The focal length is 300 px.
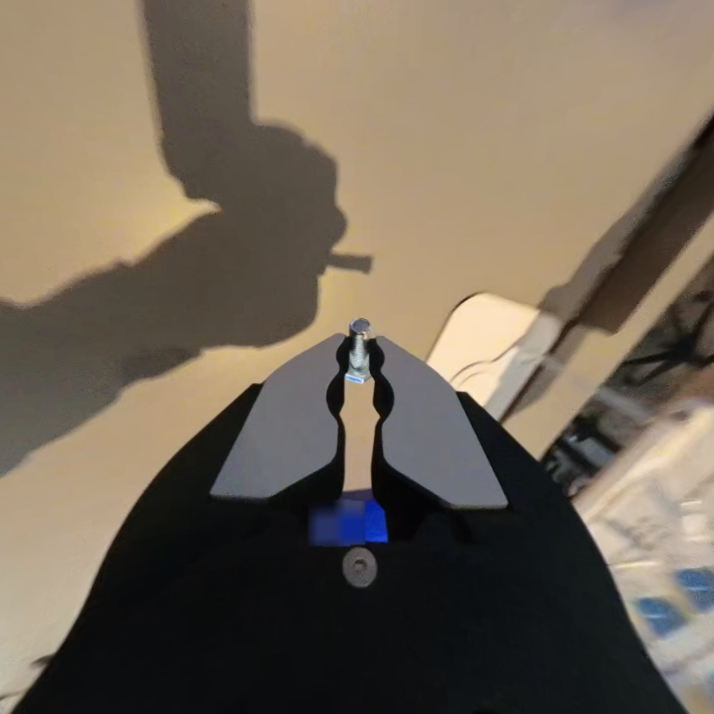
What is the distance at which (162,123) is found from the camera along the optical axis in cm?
16.8

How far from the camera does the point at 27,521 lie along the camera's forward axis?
0.898ft

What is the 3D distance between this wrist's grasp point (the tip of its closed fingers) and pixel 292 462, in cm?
8.2

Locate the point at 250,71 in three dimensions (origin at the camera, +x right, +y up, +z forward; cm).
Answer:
(-6.0, 16.1, 16.9)

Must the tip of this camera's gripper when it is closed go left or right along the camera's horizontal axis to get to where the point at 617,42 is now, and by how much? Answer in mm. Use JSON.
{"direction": "right", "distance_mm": 193}

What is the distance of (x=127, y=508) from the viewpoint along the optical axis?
0.304m

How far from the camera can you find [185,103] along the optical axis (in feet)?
0.548

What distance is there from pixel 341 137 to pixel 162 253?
14.2 centimetres

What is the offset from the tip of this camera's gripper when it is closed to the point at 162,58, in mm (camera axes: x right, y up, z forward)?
(-102, 147, 11)

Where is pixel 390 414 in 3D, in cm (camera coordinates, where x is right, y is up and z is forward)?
(1.0, -1.6, 8.6)

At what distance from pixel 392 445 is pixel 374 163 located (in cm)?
21.0

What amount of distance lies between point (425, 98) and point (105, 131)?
0.194 m

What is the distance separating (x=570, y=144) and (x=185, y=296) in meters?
0.335

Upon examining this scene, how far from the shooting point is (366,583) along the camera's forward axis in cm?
5.2

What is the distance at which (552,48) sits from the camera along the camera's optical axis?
0.211 m

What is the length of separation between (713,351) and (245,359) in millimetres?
3414

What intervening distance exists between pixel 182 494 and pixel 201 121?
0.672 ft

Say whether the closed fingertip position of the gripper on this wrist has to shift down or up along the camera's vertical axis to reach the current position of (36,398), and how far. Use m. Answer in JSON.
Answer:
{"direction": "down", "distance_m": 0.039}

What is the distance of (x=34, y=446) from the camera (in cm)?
24.0

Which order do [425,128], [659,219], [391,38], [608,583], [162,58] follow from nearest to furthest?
[608,583] → [162,58] → [391,38] → [425,128] → [659,219]

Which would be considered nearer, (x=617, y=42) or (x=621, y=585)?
(x=617, y=42)

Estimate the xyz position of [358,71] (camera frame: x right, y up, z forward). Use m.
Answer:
(0.001, 0.175, 0.184)

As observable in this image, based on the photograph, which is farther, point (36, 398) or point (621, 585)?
point (621, 585)

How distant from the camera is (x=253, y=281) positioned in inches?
8.98

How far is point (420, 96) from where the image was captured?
201mm

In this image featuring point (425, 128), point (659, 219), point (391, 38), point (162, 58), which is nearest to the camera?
point (162, 58)

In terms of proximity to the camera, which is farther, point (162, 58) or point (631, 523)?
point (631, 523)
